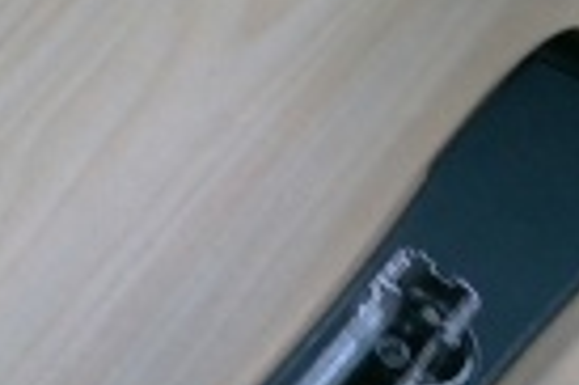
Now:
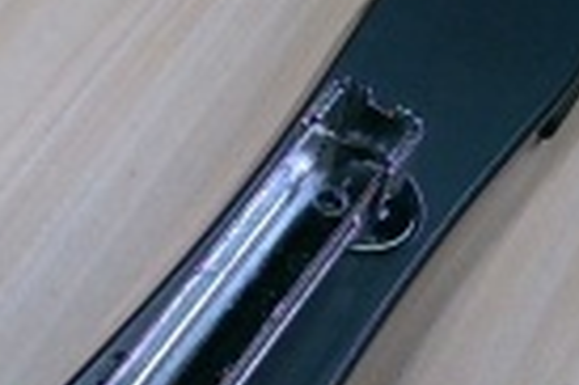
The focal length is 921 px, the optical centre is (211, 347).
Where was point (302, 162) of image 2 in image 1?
[369, 310]
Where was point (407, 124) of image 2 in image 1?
[463, 293]
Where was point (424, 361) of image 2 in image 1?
out of view
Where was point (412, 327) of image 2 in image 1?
out of view
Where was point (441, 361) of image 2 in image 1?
out of view
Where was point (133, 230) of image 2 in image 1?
[214, 352]
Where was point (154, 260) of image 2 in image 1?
[232, 380]
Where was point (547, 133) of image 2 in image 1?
out of view
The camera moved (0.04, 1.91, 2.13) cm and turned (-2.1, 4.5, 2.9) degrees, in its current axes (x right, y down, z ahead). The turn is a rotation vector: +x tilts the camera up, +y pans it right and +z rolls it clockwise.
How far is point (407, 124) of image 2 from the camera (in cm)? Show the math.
In image 1: (463, 293)
Lens distortion: small
Corrected for the turn = (463, 293) rotated by (2.1, -4.5, -2.9) degrees = (384, 250)
Shift in y = 250 - 124 = 126 px
Pixels from centre = 250 - 347 = -97 px
Depth = (focal length × move down - pixels from centre × move ahead) / shift = (921 × 1.91 - (-97) × 2.13) / 126 = (1759.11 - (-206.61)) / 126 = 1965.72 / 126 = 15.6 cm
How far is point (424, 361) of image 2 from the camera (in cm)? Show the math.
In image 1: out of view, so can't triangulate
Depth ≈ 19.2 cm
